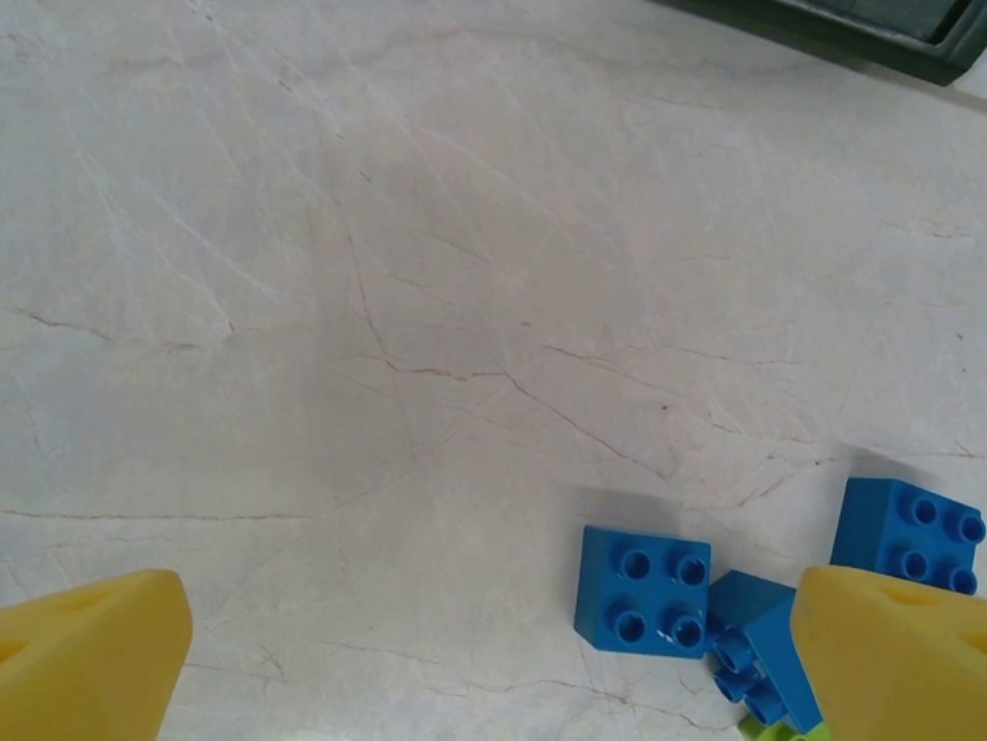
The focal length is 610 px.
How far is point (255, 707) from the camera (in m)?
0.163
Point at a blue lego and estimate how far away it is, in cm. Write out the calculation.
Location: (642, 598)
Edge pixels: (579, 586), (706, 600)
Size in the image = sqrt((706 - 579)^2 + (600 - 586)^2) = 128 px
True size: about 3.5 cm
Distance from the camera = focal length * true size / size in the image = 610 * 3.5 / 128 = 16.7 cm
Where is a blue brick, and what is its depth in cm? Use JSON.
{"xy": [762, 672], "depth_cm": 16.3}
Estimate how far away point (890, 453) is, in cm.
20.4
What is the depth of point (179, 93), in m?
0.186
